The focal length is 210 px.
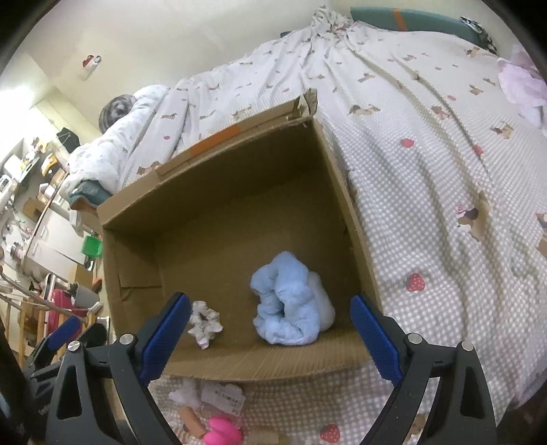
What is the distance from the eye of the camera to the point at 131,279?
241mm

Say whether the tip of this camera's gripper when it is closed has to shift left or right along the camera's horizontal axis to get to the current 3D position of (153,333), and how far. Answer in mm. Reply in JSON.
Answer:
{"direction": "left", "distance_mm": 51}

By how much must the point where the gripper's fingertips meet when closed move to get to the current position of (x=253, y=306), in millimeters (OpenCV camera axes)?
(-22, 45, 109)

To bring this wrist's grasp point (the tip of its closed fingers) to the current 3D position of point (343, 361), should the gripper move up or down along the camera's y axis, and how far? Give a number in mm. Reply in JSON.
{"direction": "down", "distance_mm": 51}

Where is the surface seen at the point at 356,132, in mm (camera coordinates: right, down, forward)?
(138, -171, 295)

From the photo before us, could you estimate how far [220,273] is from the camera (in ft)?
0.860

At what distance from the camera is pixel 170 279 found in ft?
0.948

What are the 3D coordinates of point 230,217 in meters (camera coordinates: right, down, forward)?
(-0.053, -0.026, 0.269)

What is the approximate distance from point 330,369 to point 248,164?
0.607 ft

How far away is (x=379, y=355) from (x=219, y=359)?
0.563ft

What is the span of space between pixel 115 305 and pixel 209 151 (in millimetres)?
284

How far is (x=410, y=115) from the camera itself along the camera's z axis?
26.8cm

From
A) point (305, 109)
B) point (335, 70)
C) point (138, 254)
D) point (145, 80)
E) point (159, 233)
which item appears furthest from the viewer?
point (145, 80)

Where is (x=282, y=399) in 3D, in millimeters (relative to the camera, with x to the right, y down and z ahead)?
(11, 170, 172)

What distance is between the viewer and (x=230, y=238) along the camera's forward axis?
0.265m

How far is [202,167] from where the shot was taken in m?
0.174

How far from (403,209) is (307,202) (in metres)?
0.121

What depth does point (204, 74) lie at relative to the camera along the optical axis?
0.924m

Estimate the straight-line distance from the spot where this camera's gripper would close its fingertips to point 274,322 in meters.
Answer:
0.079

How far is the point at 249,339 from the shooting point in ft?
0.747

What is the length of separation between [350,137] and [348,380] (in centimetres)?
33.4

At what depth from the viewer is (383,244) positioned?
8.46 inches

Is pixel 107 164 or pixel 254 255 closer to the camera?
pixel 254 255

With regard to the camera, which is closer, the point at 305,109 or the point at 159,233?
the point at 305,109

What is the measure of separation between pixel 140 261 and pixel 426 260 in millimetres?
375

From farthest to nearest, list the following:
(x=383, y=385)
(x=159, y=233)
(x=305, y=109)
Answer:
(x=159, y=233), (x=305, y=109), (x=383, y=385)

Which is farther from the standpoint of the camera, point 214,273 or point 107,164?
point 107,164
